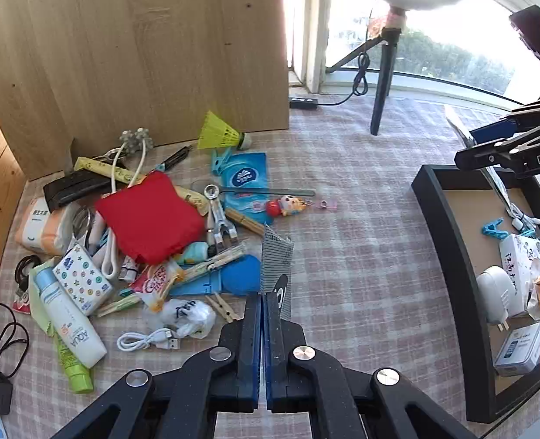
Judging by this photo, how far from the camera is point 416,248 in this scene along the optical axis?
30.8 cm

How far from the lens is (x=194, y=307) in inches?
9.62

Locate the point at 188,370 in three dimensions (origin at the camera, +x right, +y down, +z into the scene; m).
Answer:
(-0.024, 0.044, 0.066)

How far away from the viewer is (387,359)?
0.242 metres

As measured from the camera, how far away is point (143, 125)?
14.59 inches

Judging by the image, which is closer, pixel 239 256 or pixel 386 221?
pixel 239 256

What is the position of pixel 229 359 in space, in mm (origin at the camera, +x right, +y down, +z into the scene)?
(-12, 42, 73)

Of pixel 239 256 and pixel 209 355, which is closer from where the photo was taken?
pixel 209 355

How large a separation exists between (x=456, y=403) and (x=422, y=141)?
41.7 cm

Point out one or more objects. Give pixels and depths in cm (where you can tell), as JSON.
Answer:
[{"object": "thin grey packet", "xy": [277, 256]}, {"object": "blue clip", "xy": [492, 228], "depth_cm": 30.9}, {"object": "red pouch", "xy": [150, 222], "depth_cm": 28.0}, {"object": "ring-light tripod", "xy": [381, 82]}, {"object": "white charger", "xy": [494, 291]}, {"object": "wooden board", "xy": [137, 43], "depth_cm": 27.6}]

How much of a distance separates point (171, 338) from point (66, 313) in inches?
5.44

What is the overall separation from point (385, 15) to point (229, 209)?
1.222 ft

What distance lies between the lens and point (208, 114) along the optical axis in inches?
13.66

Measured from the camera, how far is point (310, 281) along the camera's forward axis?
0.952ft

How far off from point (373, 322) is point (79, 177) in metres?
0.445

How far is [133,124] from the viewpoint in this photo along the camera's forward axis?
1.198 ft

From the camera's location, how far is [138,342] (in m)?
0.244

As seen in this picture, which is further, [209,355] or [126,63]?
[126,63]
